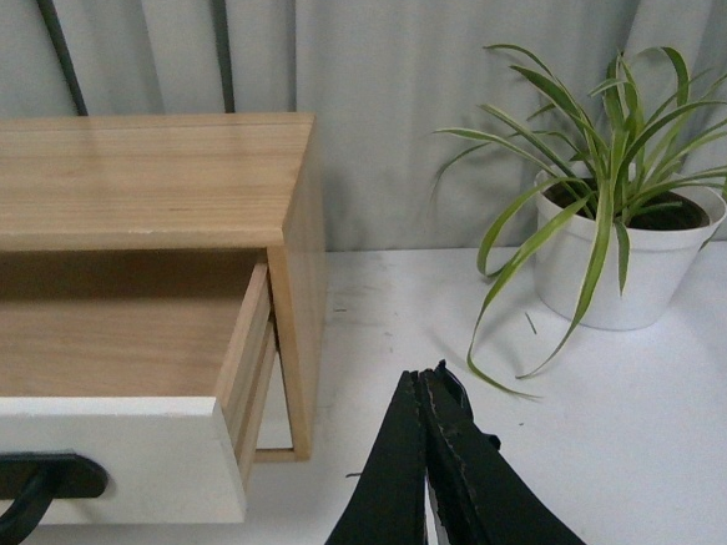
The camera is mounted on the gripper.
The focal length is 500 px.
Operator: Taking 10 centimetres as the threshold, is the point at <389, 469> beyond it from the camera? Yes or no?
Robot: no
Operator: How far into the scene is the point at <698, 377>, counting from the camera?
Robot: 48.7 centimetres
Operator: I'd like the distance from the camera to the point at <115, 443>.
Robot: 19.8 centimetres
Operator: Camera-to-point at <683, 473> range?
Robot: 39.8 centimetres
